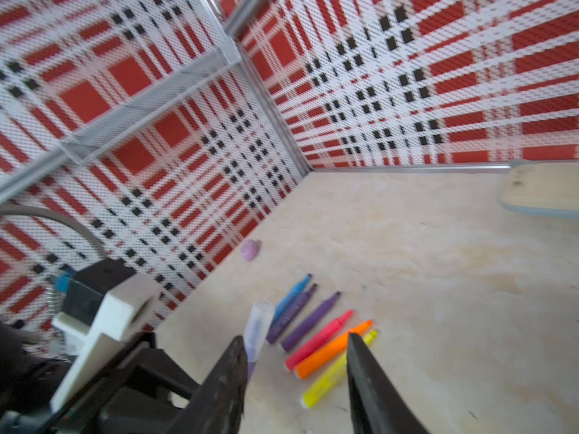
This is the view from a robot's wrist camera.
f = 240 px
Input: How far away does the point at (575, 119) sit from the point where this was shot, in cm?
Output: Estimated at 34.4 cm.
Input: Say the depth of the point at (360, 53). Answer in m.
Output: Its depth is about 0.491 m.
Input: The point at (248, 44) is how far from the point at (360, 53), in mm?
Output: Around 360 mm.
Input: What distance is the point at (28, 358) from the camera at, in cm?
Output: I'd say 19.2 cm.
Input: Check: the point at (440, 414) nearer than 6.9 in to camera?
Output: no
